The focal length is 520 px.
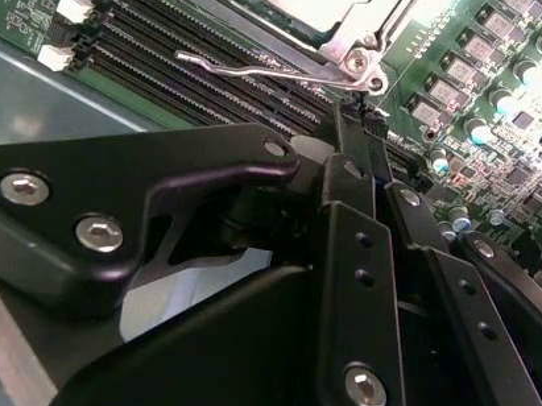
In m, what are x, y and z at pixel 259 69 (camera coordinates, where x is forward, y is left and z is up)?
(0.197, 0.004, 0.051)

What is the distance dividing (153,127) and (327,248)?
145 millimetres

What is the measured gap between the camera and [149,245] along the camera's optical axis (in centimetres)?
9.4

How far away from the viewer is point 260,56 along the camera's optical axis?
196 mm

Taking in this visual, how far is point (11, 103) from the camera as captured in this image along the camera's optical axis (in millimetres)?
206

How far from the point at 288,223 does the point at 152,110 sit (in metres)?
0.12

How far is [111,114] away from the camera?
0.684ft

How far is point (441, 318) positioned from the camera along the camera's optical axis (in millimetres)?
87

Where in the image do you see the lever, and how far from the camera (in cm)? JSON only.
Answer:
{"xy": [236, 71], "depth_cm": 19.8}

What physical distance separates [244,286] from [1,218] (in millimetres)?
36

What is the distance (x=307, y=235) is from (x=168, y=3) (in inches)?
4.86

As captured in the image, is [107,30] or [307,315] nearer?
[307,315]

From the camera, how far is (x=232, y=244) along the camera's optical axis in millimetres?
109

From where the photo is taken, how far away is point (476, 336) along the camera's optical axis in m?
0.08

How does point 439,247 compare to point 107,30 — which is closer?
point 439,247

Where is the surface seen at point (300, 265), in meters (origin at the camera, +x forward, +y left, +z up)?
(0.102, -0.006, -0.012)

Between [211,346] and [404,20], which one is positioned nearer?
[211,346]

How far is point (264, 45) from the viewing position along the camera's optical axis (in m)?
0.20
